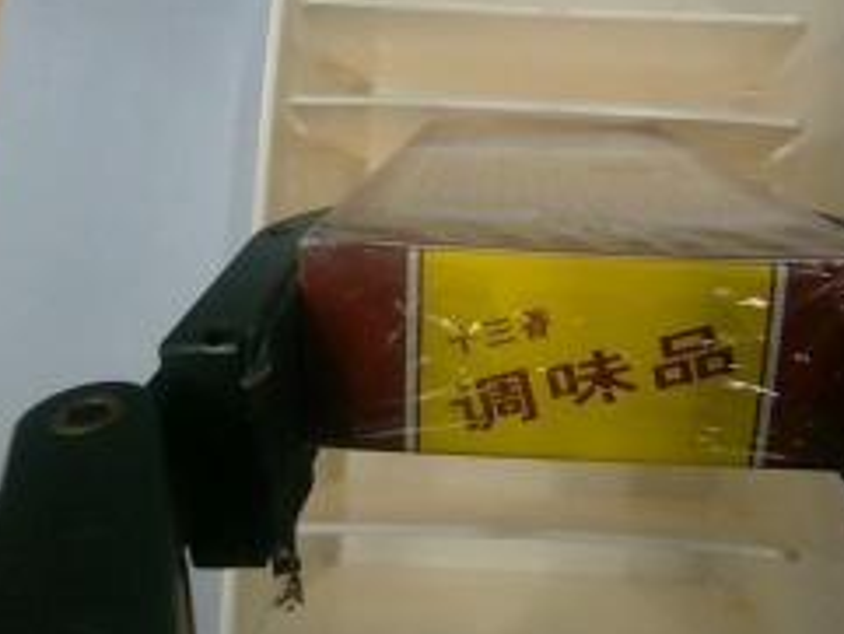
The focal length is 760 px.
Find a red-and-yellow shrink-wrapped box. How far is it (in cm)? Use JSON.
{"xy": [579, 302], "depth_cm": 6.9}
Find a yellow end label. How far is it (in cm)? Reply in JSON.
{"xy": [590, 355], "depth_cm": 7.0}
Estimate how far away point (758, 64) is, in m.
0.20
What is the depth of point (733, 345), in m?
0.07
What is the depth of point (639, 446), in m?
0.07
